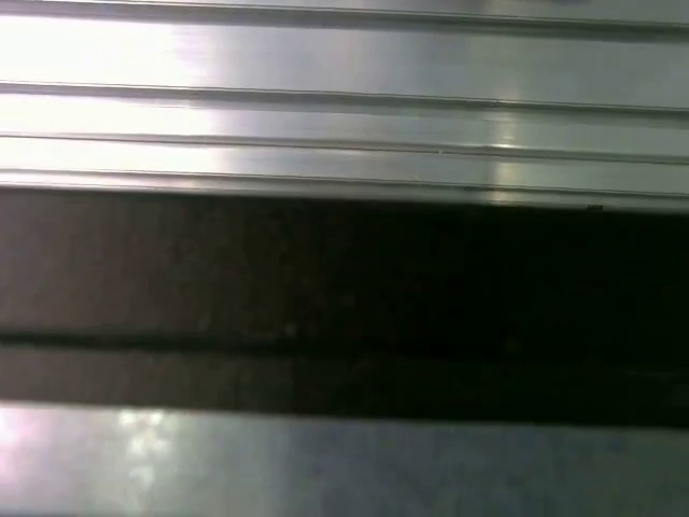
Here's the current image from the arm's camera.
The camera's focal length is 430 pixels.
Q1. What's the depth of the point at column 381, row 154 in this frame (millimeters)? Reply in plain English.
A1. From where the picture was taken, the point at column 381, row 154 is about 203 mm away.

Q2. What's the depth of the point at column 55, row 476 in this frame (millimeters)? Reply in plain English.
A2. From where the picture was taken, the point at column 55, row 476 is about 172 mm away.

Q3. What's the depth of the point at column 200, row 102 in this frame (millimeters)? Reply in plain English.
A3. From where the picture was taken, the point at column 200, row 102 is about 200 mm away.

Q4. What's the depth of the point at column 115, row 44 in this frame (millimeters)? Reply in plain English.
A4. From where the picture was taken, the point at column 115, row 44 is about 198 mm away.

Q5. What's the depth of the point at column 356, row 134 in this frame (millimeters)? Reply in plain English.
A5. From where the picture was taken, the point at column 356, row 134 is about 202 mm away.

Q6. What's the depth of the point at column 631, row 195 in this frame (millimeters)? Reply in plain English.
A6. From where the picture was taken, the point at column 631, row 195 is about 203 mm away.

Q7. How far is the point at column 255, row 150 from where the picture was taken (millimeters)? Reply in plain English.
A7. The z-distance from the camera to the point at column 255, row 150 is 204 mm.

